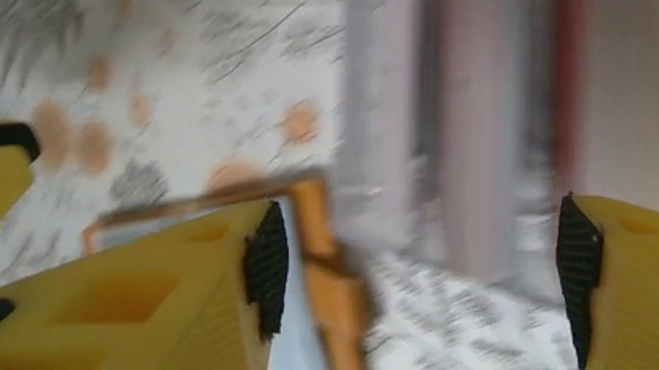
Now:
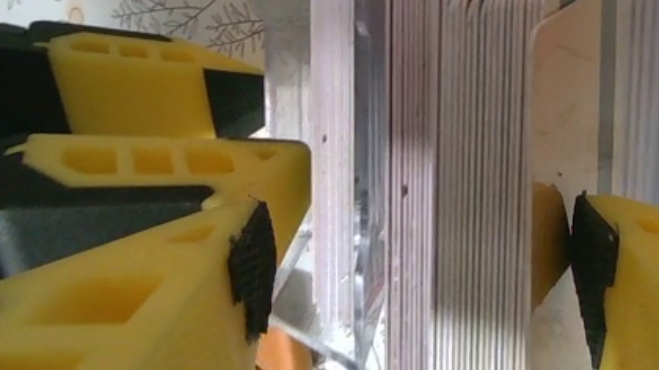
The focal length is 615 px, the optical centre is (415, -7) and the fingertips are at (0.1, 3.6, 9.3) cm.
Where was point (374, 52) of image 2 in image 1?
[427, 8]
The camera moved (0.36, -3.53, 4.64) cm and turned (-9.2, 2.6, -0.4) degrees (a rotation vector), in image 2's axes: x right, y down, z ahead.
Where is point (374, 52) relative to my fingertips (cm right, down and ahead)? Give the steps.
In image 1: (427, 8)
Lens distortion: small
Without the rotation = (427, 8) rotated by (9.2, -2.6, 0.4) degrees = (399, -91)
Shift in y = -91 - 52 = -143 px
Pixels from centre = -91 - (-7) = -84 px
Depth = (focal length * move down - pixels from centre * move ahead) / shift = (615 * (-3.53) - (-84) * 4.64) / (-143) = (-2170.95 - (-389.76)) / (-143) = -1781.19 / (-143) = 12.5 cm
Right of the camera = (x - centre x) * depth / focal length = (374 - 415) * 12.5 / 615 = -0.8 cm
Down from the camera = (y - centre y) * depth / focal length = (52 - (-7)) * 12.5 / 615 = 1.2 cm
Offset = (right, down, depth) - fingertips = (-0.8, 1.2, 12.5) - (0.1, 3.6, 9.3) = (-0.9, -2.4, 3.2) cm
If I closed now, would that point be between the fingertips? no
